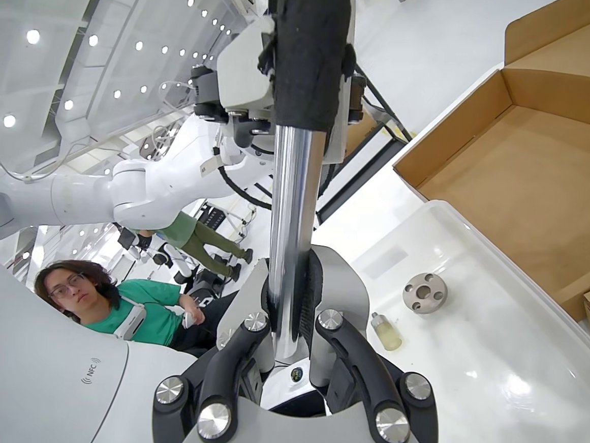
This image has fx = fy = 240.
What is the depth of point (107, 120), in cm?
412.5
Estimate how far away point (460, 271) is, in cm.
31.2
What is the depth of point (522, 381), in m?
0.212
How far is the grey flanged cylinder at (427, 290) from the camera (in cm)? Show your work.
True size ≈ 5.5 cm
Opposite edges: (409, 308), (440, 278)
Size in pixels = √((440 - 409)² + (308 - 278)²) = 43 px
Depth = focal length × true size / size in pixels = 240 × 5.5 / 43 = 30.7 cm
